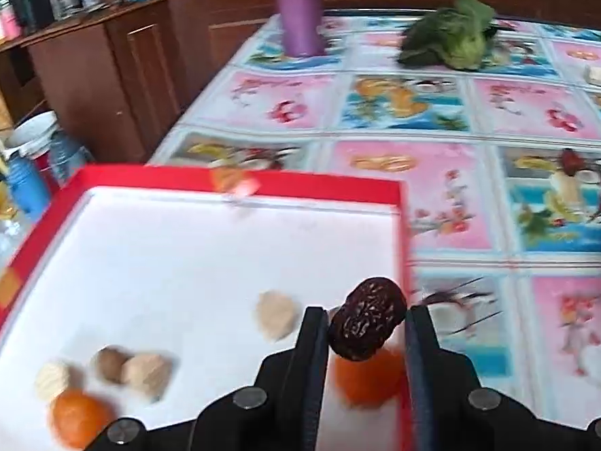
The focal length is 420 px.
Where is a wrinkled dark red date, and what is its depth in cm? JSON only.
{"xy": [366, 318], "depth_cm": 11.4}
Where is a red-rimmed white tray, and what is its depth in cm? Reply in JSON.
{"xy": [28, 243], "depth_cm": 22.5}
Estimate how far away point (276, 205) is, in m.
0.297
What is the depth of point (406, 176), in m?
0.332
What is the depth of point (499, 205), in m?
0.304
